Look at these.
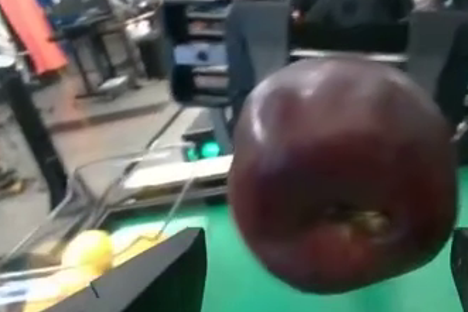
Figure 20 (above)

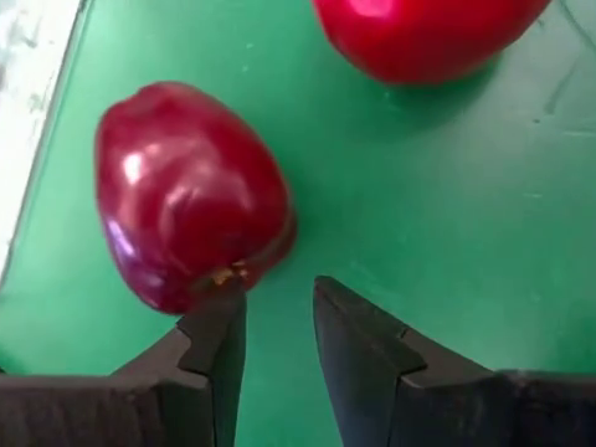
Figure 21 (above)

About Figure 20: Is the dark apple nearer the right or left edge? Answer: right
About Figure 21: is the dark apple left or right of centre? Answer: left
